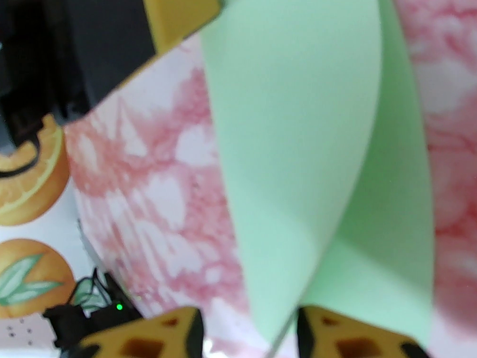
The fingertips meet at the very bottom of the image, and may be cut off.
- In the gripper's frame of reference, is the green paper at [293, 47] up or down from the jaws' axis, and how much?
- 7.3 centimetres up
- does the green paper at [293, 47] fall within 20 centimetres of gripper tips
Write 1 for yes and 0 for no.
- 1
